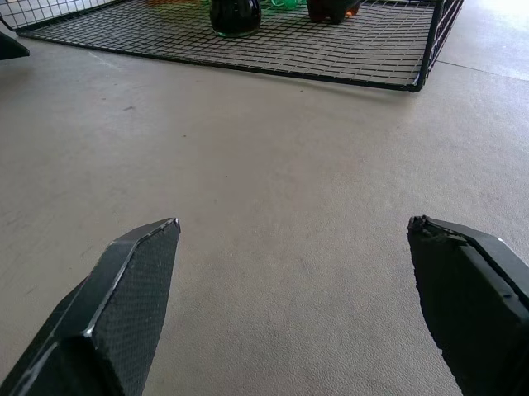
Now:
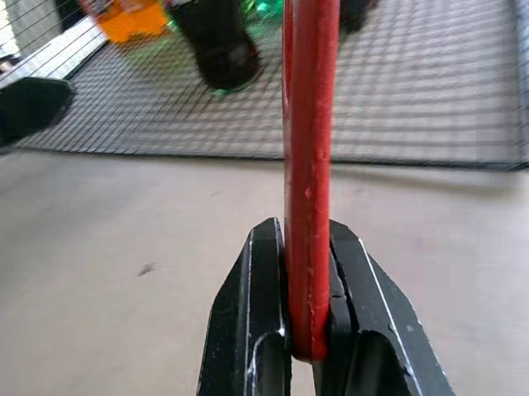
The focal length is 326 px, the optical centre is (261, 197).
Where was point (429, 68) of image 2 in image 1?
[374, 45]
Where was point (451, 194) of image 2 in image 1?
[362, 97]
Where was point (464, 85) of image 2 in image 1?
[394, 56]
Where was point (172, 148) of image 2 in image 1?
[172, 55]
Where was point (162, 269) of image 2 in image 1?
[142, 106]
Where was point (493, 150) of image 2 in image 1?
[397, 83]
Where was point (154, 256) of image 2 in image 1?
[138, 101]
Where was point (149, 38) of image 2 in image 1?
[175, 1]
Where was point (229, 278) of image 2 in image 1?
on the gripper
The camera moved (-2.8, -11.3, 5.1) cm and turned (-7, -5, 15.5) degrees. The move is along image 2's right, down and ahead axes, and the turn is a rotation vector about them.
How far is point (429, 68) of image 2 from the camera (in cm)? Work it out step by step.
In image 1: (374, 45)
Lens distortion: small
Without the rotation = (374, 45) rotated by (7, 5, -15.5) degrees = (361, -44)
Parallax in y = -44 − 68 = -112 px
Pixels from centre = -44 − 197 = -241 px
Depth = (focal length × move down − pixels from centre × move ahead) / parallax = (326 × (-11.3) − (-241) × 5.1) / (-112) = (-3683.8 − (-1229.1)) / (-112) = -2454.7 / (-112) = 21.9 cm
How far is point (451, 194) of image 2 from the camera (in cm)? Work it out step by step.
In image 1: (362, 97)
Lens distortion: small
Without the rotation = (362, 97) rotated by (7, 5, -15.5) degrees = (361, 18)
Parallax in y = 18 − 194 = -176 px
Pixels from centre = 18 − 197 = -179 px
Depth = (focal length × move down − pixels from centre × move ahead) / parallax = (326 × (-11.3) − (-179) × 5.1) / (-176) = (-3683.8 − (-912.9)) / (-176) = -2770.9 / (-176) = 15.7 cm
